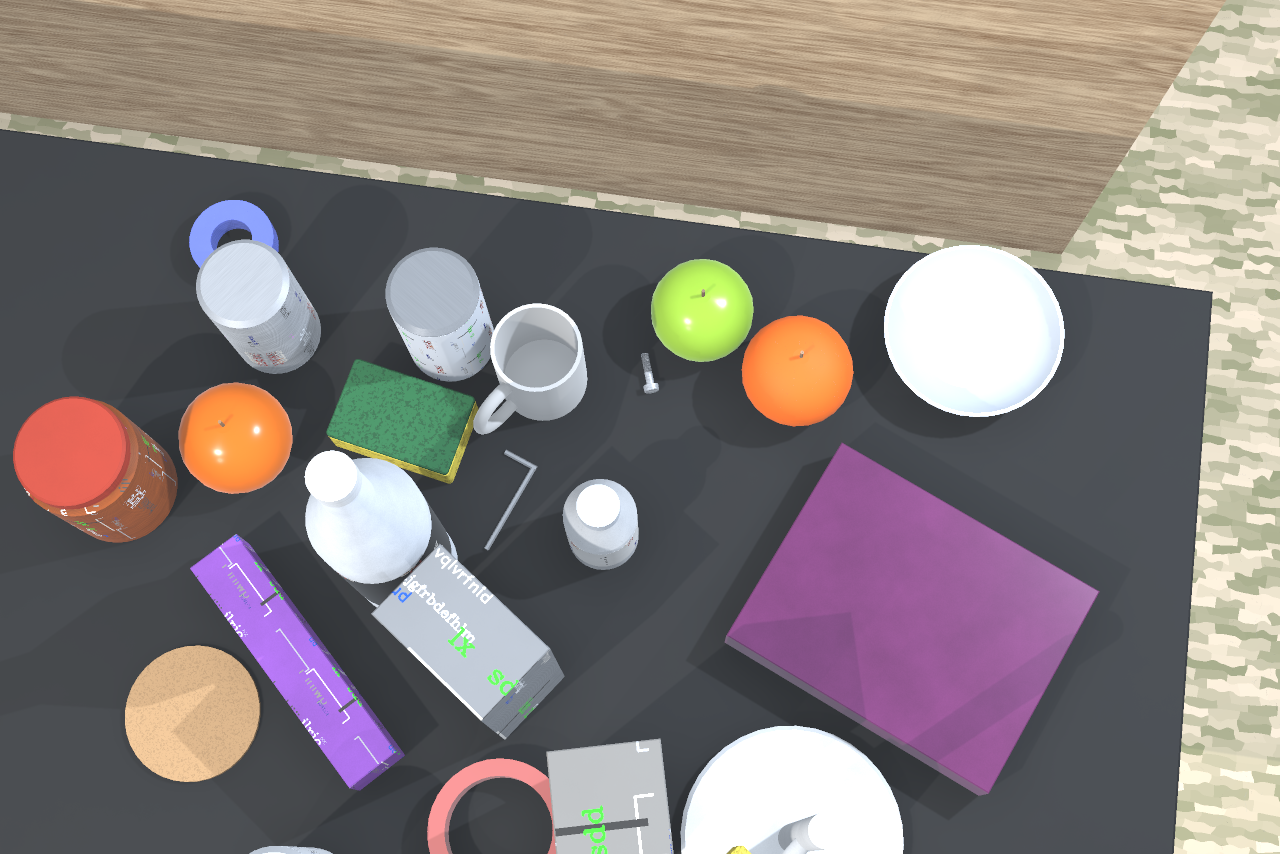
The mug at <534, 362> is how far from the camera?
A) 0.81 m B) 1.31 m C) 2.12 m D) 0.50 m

B)

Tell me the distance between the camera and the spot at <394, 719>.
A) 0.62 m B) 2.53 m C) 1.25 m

C)

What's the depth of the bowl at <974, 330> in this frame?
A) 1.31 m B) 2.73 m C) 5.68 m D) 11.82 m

A)

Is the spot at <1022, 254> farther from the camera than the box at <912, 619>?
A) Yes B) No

A)

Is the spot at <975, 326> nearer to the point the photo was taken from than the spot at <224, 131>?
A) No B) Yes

B)

